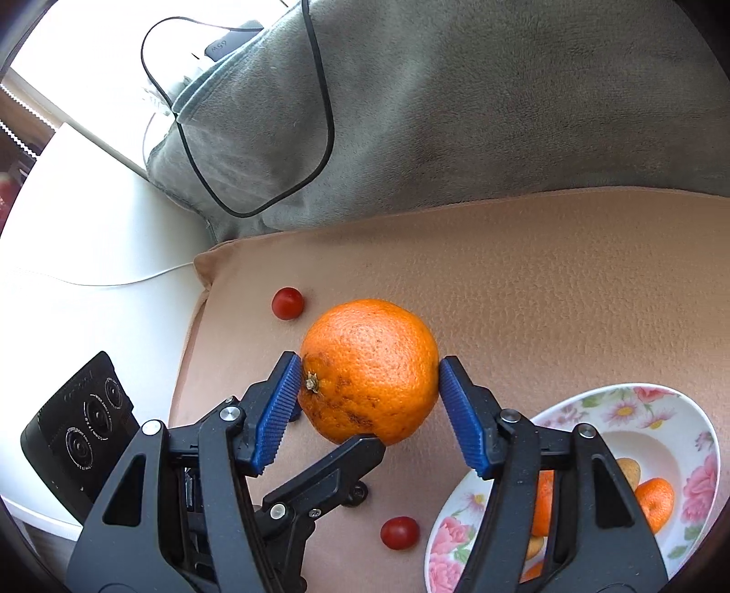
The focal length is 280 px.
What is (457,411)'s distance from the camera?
8.7cm

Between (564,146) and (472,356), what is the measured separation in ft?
0.465

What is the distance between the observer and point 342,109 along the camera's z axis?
145mm

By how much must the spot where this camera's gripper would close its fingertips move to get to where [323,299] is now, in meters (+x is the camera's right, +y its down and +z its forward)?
(-0.042, -0.027, 0.130)

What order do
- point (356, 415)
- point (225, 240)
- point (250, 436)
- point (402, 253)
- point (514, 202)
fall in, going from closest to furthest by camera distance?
point (250, 436)
point (356, 415)
point (514, 202)
point (402, 253)
point (225, 240)

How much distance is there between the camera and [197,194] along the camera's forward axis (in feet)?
1.014

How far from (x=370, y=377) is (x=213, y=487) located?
0.069m

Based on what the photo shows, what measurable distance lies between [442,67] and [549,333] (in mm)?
158

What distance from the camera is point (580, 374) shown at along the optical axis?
12.4cm

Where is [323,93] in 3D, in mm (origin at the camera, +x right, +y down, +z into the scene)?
(-24, -105, 125)

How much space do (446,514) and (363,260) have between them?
207 millimetres

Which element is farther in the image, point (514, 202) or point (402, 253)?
point (402, 253)

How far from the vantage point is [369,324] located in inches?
4.45

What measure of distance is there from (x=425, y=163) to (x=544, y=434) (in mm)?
156

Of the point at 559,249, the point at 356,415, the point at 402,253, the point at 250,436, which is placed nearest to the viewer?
the point at 250,436

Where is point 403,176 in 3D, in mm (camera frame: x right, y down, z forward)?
(24, -74, 176)

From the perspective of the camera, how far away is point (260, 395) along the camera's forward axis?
0.084 m

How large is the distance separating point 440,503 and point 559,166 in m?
0.223

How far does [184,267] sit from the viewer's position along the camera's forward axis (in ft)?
1.234

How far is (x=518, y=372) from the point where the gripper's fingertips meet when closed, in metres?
0.094

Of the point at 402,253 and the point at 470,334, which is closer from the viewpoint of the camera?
the point at 470,334

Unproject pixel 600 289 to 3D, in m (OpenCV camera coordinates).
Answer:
(0.145, 0.001, 0.131)

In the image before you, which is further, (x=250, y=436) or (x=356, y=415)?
(x=356, y=415)

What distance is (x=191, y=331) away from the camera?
38.3 cm

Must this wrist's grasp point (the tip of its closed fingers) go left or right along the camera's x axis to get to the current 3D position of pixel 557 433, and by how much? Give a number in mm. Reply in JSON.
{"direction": "right", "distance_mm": 59}

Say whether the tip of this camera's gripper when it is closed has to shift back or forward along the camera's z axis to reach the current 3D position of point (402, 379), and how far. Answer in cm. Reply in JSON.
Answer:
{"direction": "back", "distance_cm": 2.7}

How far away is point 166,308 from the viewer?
1.155ft
